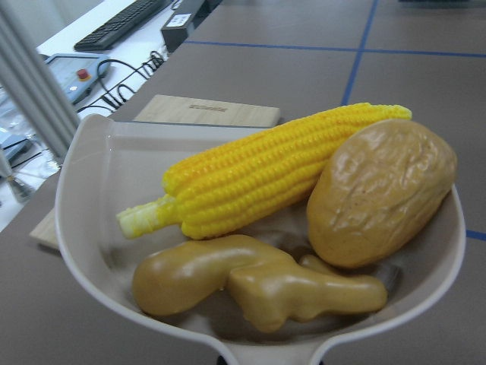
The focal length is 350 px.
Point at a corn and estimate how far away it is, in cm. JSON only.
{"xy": [230, 185], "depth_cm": 20.6}
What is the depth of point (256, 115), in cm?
56.0
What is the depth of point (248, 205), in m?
0.209
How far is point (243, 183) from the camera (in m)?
0.207
